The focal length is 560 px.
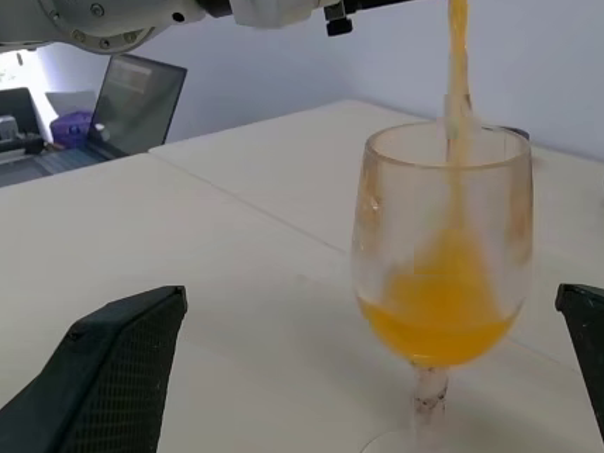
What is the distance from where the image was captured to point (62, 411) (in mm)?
62

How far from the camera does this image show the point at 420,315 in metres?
0.191

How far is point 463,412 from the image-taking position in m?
0.295

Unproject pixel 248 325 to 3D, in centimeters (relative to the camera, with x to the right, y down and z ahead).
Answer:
(-3.7, 6.8, 37.9)

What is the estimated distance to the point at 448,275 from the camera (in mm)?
185

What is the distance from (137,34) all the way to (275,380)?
0.202 meters

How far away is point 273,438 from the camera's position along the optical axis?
0.944 feet

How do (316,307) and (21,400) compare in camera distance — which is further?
(316,307)

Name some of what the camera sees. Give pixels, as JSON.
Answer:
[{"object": "orange-yellow drink", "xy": [455, 47]}]

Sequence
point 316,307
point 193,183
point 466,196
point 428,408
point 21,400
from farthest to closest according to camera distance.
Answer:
point 193,183
point 316,307
point 428,408
point 466,196
point 21,400

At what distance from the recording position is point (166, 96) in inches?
36.83

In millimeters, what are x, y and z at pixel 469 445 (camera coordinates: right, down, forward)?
(86, 112, 275)

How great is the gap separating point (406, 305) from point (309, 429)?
5.24 inches

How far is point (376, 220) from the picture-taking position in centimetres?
19.7

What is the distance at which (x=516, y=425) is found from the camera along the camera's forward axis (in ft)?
0.931

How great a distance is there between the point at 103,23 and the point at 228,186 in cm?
37.6

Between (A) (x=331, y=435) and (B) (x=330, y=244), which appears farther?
(B) (x=330, y=244)
